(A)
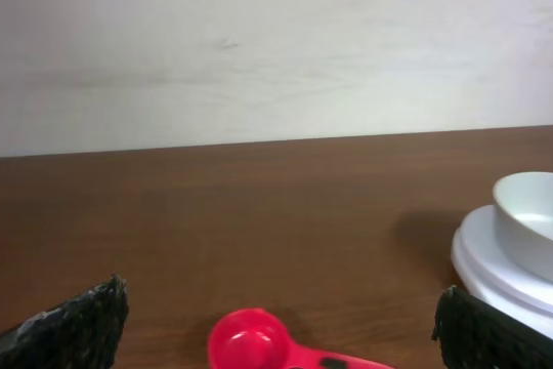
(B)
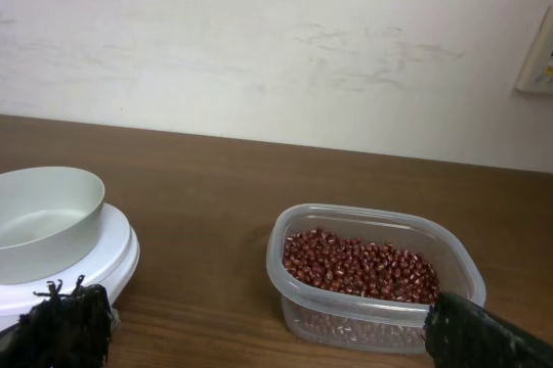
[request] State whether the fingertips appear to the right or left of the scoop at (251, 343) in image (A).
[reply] right
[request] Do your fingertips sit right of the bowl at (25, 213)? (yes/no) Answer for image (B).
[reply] Yes.
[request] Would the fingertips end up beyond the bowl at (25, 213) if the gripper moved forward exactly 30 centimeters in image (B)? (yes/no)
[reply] Yes.
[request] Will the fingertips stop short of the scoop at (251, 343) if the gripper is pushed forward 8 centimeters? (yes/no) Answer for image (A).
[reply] Yes.
